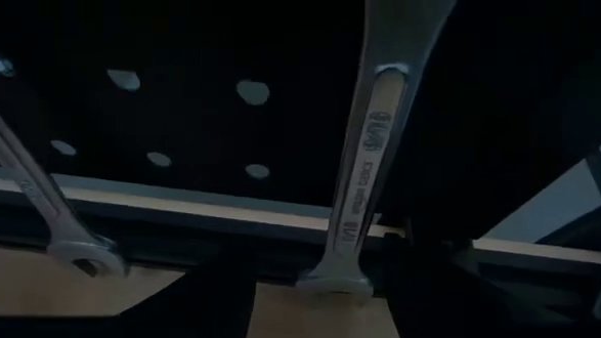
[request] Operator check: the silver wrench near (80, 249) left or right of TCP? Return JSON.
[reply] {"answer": "left"}
